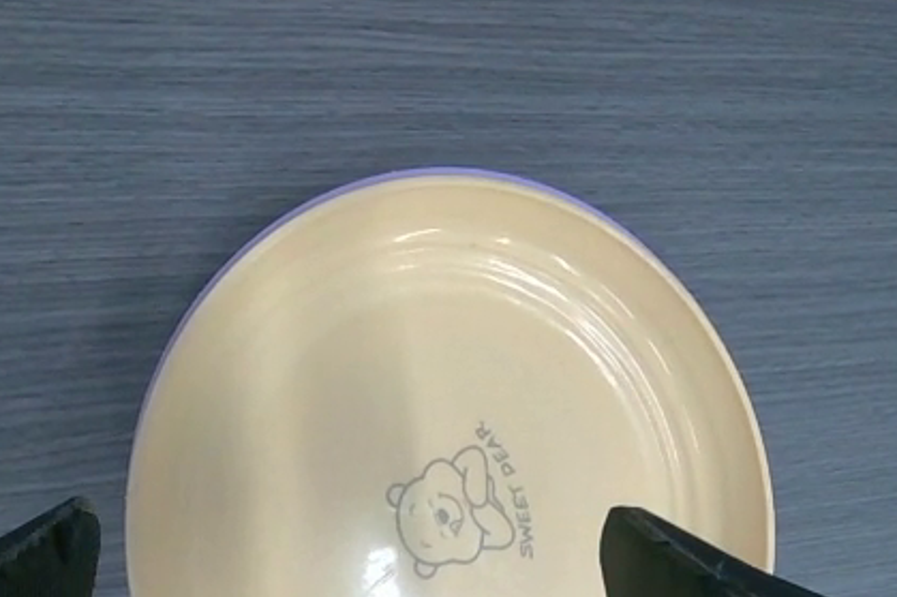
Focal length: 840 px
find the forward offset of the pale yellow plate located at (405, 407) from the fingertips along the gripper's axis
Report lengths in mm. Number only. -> 84
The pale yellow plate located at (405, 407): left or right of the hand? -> right
